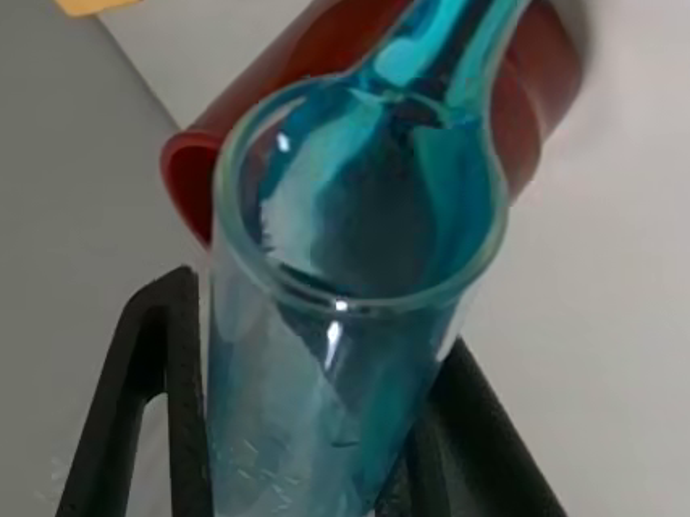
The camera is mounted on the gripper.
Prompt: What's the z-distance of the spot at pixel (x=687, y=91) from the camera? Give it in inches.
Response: approximately 11.1 in

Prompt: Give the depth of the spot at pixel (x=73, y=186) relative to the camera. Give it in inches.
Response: approximately 18.3 in

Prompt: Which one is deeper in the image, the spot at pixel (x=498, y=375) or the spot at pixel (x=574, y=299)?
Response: the spot at pixel (x=498, y=375)

